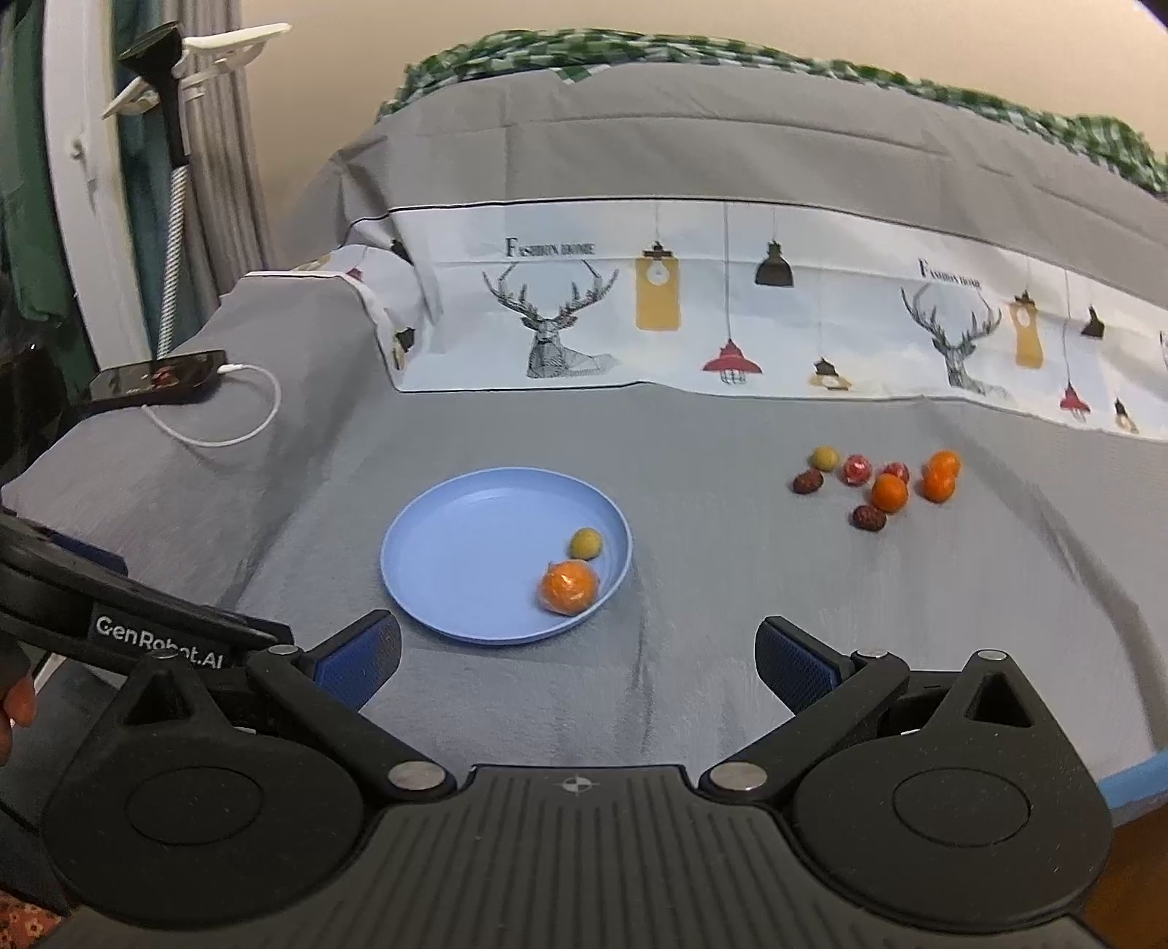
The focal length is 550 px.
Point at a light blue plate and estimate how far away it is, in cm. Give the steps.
Pixel: (468, 555)
Edges: (381, 571), (632, 541)
Size in the image = √((632 − 381)² + (571 − 541)²) = 253 px
Physical size ≈ 19.9 cm
Distance from the camera = focal length × physical size / size in the image = 550 × 19.9 / 253 = 43.3 cm
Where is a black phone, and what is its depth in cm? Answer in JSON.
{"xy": [158, 384], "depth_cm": 37.1}
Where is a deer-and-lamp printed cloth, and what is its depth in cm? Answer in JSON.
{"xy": [731, 307], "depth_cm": 72.0}
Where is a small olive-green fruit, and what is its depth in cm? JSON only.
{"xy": [586, 542], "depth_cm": 43.6}
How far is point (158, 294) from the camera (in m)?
0.77
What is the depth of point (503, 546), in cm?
45.3
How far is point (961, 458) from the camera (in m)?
0.53
